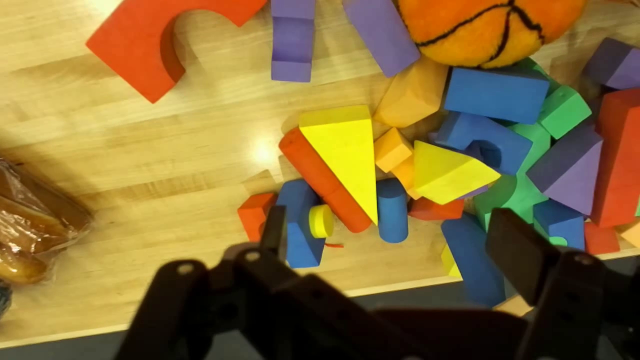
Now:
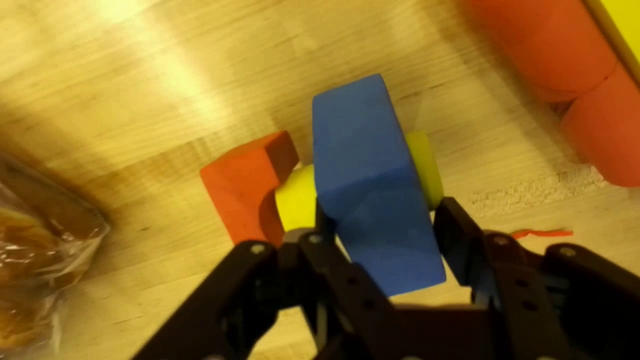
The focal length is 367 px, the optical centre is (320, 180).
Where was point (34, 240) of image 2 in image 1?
[57, 232]
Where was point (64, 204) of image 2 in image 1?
[70, 210]
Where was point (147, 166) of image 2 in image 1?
[119, 191]
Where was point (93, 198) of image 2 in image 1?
[83, 203]
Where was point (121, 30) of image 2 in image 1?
[116, 130]
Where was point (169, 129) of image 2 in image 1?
[136, 176]
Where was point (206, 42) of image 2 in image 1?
[162, 142]
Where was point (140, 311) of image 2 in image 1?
[101, 267]
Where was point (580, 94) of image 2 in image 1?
[329, 199]
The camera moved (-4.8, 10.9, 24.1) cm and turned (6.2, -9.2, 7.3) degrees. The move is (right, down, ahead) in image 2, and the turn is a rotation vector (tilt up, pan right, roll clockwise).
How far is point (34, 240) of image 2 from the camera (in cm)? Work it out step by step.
Match in image 1: (57, 232)
Lens distortion: small
Corrected for the turn = (57, 232) rotated by (-6.2, 9.2, -7.3) degrees = (143, 294)
Shift in x = 143 − 34 = 109 px
Pixels from centre = 143 − 320 = -177 px
Depth = (focal length × move right − pixels from centre × move ahead) / shift = (367 × (-4.8) − (-177) × 24.1) / 109 = (-1761.6 − (-4265.7)) / 109 = 2504.1 / 109 = 23.0 cm
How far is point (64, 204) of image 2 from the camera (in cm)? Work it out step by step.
Match in image 1: (70, 210)
Lens distortion: small
Corrected for the turn = (70, 210) rotated by (-6.2, 9.2, -7.3) degrees = (152, 272)
Shift in x = 152 − 64 = 88 px
Pixels from centre = 152 − 320 = -168 px
Depth = (focal length × move right − pixels from centre × move ahead) / shift = (367 × (-4.8) − (-168) × 24.1) / 88 = (-1761.6 − (-4048.8)) / 88 = 2287.2 / 88 = 26.0 cm
